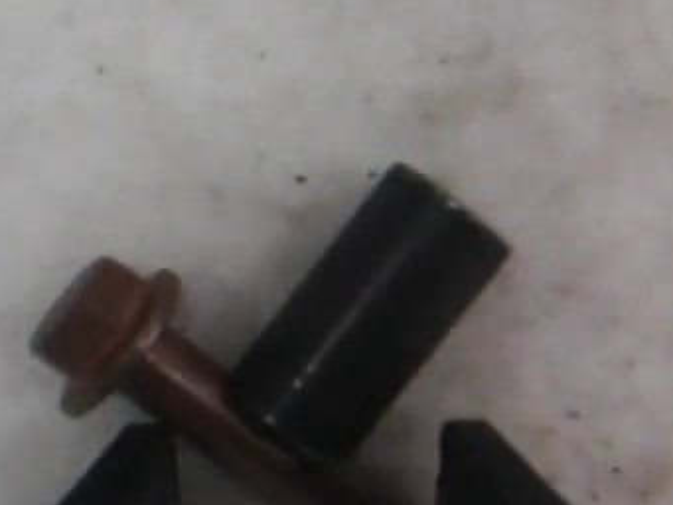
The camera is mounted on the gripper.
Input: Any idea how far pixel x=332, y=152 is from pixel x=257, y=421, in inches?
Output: Between pixel x=332, y=152 and pixel x=257, y=421, the distance is 1.3 inches.
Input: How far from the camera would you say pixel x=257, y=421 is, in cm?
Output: Relative to the camera, pixel x=257, y=421 sits at a depth of 11.1 centimetres.
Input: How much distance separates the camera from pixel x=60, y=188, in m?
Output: The z-distance from the camera to pixel x=60, y=188 is 0.118 metres.
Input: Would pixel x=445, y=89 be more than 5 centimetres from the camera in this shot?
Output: yep
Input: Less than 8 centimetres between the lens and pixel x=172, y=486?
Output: nope
